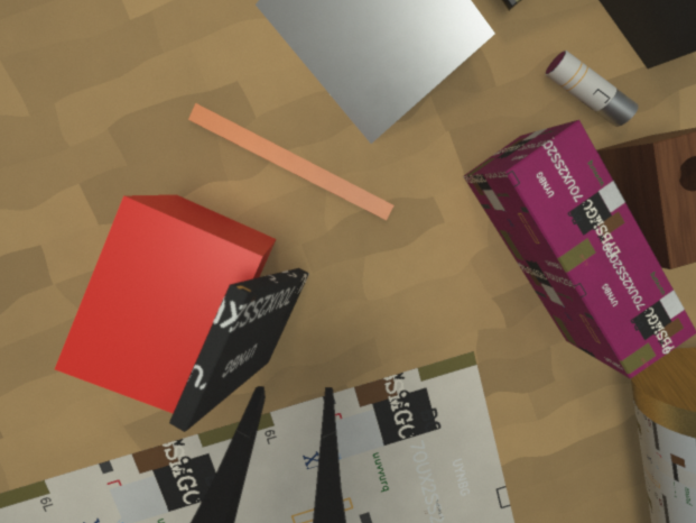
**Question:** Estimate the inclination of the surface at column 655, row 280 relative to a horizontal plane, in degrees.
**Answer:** 0°.

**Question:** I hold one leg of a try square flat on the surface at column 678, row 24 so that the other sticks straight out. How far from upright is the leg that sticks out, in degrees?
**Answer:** 90°.

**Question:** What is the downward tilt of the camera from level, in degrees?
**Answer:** 79°.

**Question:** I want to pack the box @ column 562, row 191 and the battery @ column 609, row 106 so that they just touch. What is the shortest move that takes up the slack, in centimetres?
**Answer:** 3.1 centimetres.

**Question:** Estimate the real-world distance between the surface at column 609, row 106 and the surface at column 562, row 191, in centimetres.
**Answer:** 7.6 centimetres.

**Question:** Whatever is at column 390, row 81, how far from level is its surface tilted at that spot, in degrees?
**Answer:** 25°.

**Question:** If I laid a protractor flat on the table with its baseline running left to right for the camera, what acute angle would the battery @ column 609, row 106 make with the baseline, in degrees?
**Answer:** 32°.

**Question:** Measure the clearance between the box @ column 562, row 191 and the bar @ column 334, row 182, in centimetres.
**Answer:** 4.2 centimetres.

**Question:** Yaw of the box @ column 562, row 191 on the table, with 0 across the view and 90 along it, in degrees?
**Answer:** 55°.

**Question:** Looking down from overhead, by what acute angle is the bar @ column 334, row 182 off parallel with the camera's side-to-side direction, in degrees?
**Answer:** 27°.

